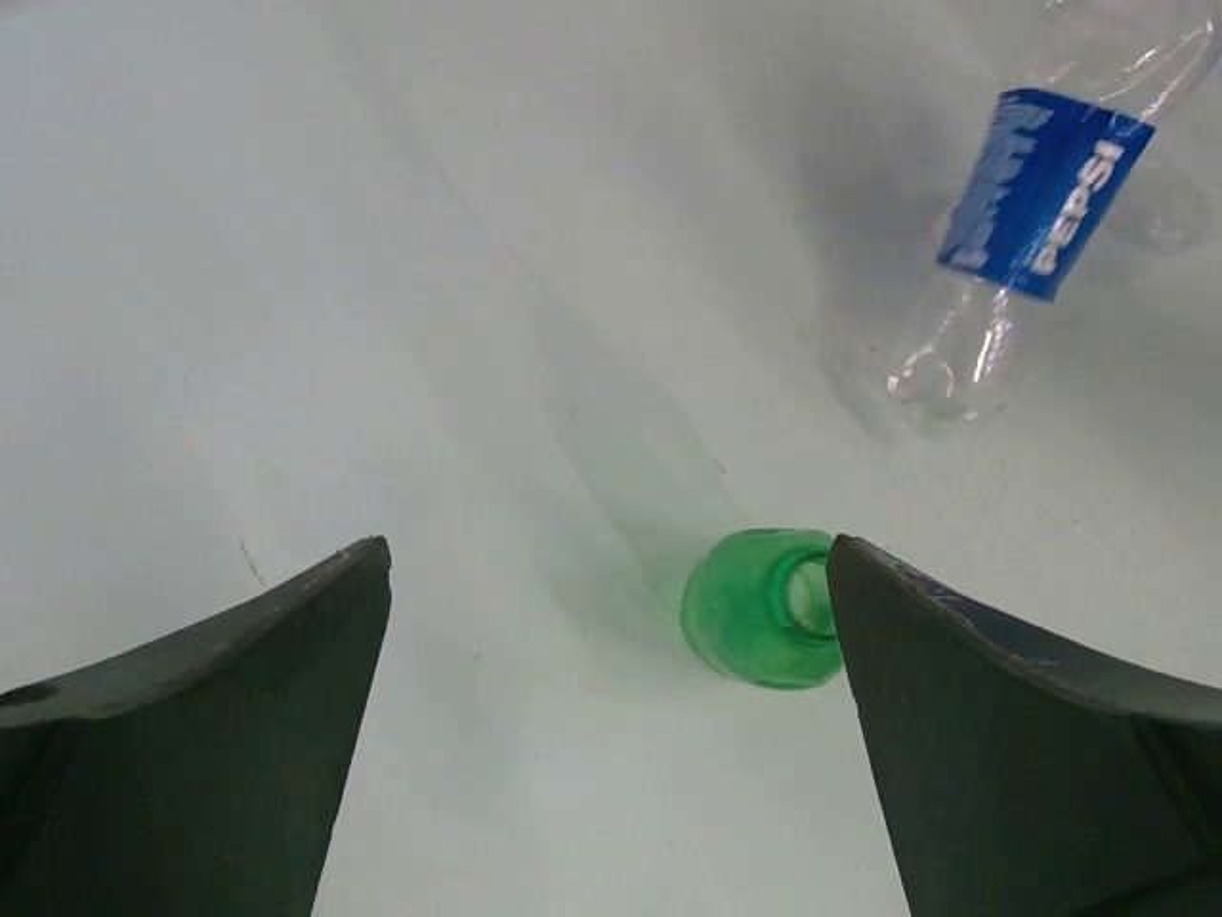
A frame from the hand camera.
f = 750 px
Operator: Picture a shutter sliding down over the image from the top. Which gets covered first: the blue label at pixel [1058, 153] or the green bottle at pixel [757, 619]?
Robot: The blue label.
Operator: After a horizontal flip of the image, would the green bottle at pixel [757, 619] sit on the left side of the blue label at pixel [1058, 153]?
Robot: No.
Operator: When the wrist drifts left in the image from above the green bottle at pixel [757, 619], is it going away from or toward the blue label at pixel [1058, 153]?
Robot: Away from.
